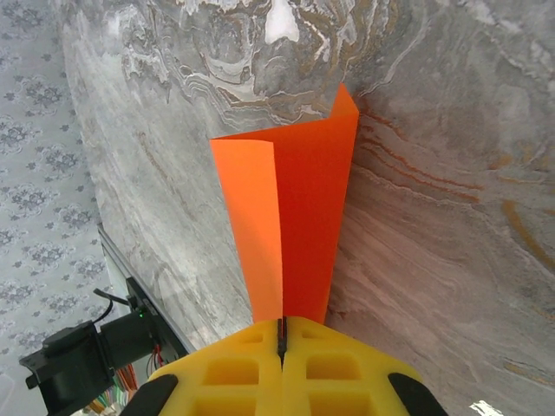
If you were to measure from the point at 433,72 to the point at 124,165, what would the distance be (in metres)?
0.369

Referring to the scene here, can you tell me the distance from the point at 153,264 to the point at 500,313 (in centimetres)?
37.9

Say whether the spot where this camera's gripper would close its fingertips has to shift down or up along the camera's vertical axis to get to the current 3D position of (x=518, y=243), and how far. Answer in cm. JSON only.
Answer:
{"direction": "up", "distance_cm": 2.6}

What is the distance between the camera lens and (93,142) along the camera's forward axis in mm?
496

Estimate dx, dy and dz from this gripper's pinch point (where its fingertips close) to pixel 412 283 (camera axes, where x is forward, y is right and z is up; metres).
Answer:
(0.026, 0.046, 0.009)

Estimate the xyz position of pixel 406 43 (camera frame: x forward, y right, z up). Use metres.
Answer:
(0.098, 0.037, 0.048)

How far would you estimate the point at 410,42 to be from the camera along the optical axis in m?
0.097

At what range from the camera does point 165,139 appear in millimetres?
268

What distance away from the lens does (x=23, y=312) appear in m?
0.646

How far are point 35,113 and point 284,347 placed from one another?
0.660 m

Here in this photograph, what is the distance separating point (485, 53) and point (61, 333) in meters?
0.487

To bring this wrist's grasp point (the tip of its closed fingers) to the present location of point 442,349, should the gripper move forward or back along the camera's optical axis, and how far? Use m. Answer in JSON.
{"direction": "forward", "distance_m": 0.023}

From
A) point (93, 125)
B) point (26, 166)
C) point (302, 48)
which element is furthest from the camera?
point (26, 166)

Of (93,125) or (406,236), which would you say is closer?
(406,236)

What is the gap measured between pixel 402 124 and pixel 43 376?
1.424 feet

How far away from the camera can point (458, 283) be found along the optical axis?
105 millimetres

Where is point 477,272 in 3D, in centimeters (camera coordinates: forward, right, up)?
(10.0, 5.9, -1.9)

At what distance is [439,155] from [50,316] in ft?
2.652

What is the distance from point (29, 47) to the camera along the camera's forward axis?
1.728 ft

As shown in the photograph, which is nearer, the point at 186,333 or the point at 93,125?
the point at 186,333

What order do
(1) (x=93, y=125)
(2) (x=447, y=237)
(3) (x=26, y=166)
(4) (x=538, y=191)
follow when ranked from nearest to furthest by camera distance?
(4) (x=538, y=191) < (2) (x=447, y=237) < (1) (x=93, y=125) < (3) (x=26, y=166)

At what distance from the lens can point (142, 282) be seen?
48.7cm

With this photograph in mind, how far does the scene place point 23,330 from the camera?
25.80 inches

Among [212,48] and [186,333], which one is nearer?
[212,48]

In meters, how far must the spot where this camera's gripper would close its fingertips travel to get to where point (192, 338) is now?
0.299

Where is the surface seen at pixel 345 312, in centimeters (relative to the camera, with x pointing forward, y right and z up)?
(15.1, 3.0, -4.7)

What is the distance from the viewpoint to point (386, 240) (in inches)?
4.84
